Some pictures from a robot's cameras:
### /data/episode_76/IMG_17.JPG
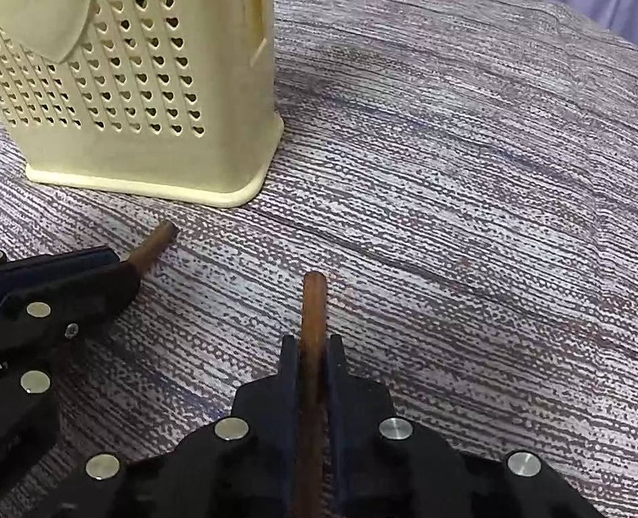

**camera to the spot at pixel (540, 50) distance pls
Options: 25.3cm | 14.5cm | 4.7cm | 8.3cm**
25.3cm

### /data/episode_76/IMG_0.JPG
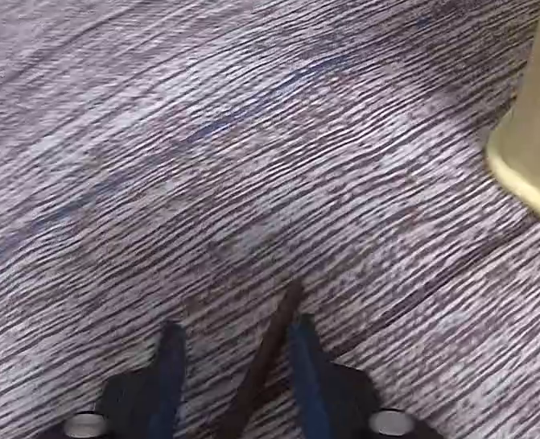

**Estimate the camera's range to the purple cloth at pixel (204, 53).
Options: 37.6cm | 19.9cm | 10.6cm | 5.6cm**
19.9cm

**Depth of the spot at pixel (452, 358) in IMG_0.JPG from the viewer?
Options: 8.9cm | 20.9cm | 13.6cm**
13.6cm

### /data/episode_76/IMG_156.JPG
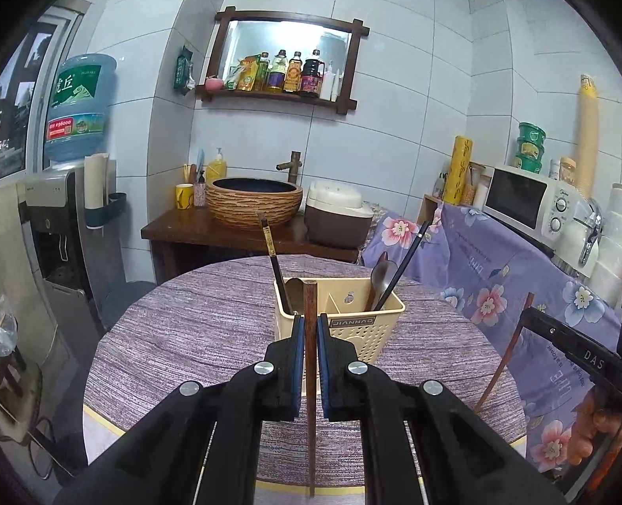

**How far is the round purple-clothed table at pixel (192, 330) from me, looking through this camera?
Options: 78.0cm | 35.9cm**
35.9cm

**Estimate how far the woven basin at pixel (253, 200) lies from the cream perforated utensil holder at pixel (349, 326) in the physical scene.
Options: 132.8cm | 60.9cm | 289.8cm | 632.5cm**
60.9cm

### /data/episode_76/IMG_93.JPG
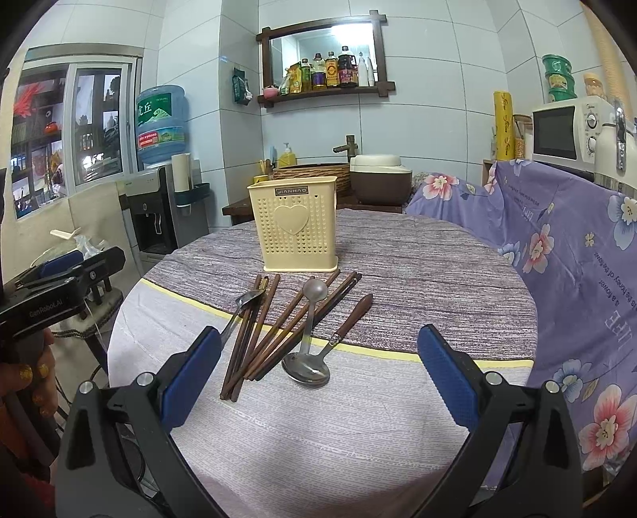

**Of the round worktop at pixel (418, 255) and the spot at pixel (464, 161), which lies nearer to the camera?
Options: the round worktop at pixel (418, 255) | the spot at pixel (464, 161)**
the round worktop at pixel (418, 255)

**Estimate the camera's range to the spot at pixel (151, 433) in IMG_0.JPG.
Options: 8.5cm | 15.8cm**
8.5cm

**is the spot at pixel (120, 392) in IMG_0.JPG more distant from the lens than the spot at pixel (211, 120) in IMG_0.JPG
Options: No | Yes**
No

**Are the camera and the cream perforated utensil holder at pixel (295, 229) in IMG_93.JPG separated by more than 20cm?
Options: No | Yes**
Yes

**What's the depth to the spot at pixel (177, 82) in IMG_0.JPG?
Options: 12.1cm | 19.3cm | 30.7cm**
19.3cm

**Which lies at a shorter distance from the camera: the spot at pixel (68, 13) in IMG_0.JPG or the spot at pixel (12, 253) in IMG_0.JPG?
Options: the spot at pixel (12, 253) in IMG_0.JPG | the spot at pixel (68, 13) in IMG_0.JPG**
the spot at pixel (12, 253) in IMG_0.JPG

